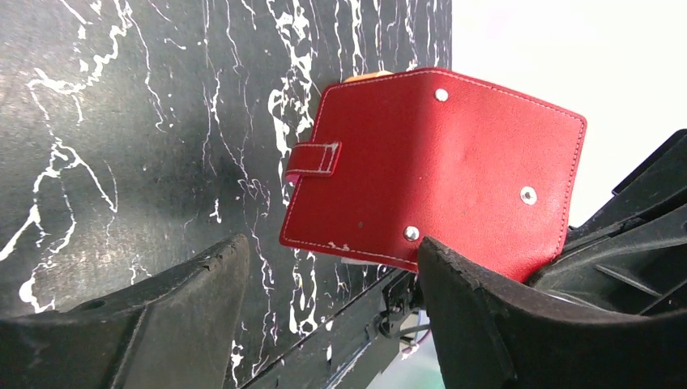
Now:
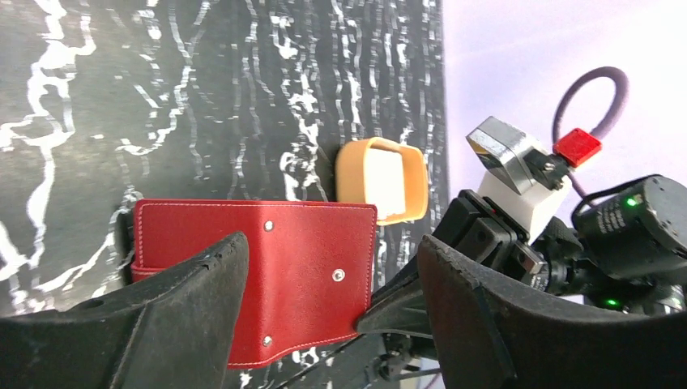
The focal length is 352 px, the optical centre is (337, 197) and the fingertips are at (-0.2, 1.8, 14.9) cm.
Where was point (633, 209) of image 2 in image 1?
out of view
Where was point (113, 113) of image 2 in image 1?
[18, 29]
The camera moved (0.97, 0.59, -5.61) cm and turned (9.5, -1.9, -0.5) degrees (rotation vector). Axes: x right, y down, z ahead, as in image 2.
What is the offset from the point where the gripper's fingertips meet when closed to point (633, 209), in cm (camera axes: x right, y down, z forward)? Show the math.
Match in image 1: out of view, so can't triangulate
Depth by eye: about 22.0 cm
Right of the camera: about 18.8 cm
Down from the camera: about 0.7 cm
From the fingertips = (right, down, depth) - fingertips = (18.8, 0.7, 22.0) - (-0.2, 1.8, 14.9) = (19.0, -1.1, 7.1) cm
If I closed now, would that point be between the fingertips? no
